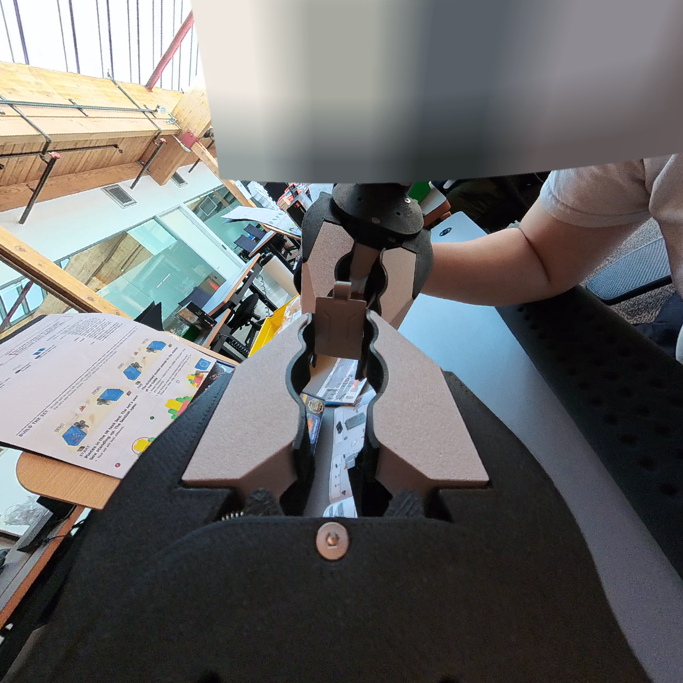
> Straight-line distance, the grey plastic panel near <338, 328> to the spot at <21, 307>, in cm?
534.3 cm
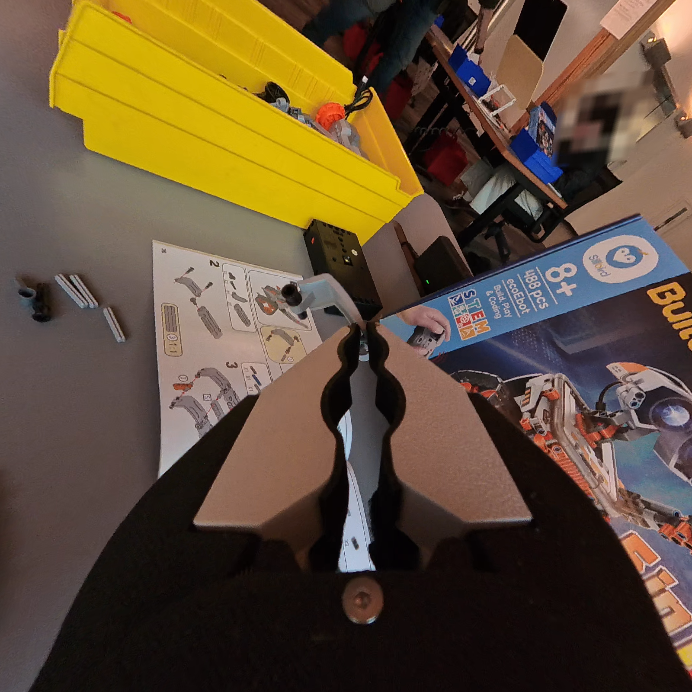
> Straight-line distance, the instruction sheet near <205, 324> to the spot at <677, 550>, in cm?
30.2 cm
